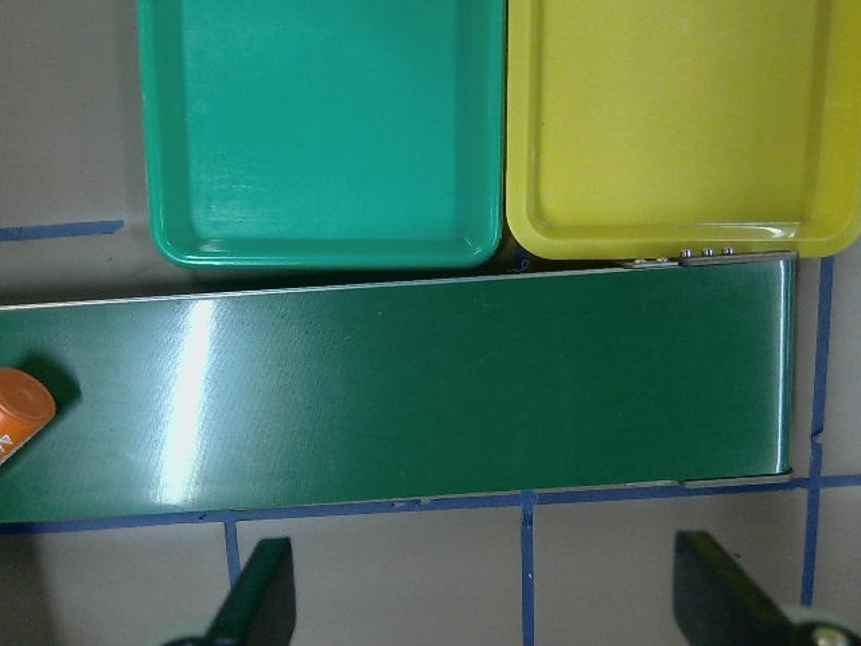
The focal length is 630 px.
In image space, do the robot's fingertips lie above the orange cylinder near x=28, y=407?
no
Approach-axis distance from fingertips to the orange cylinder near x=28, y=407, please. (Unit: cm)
23.7
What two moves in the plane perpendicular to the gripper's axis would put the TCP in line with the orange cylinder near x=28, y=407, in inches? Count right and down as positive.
-10.7, 0.9
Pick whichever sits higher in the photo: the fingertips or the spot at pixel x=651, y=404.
the spot at pixel x=651, y=404
